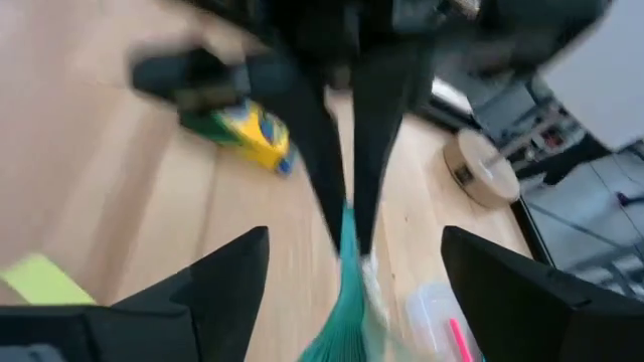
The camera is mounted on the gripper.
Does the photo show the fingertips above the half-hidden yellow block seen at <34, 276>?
yes
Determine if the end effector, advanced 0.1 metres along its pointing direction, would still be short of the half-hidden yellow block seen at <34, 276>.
no
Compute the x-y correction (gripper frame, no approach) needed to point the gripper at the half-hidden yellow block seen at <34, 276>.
175 millimetres to the left / 58 millimetres down
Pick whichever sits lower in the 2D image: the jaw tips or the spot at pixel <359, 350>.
the spot at pixel <359, 350>
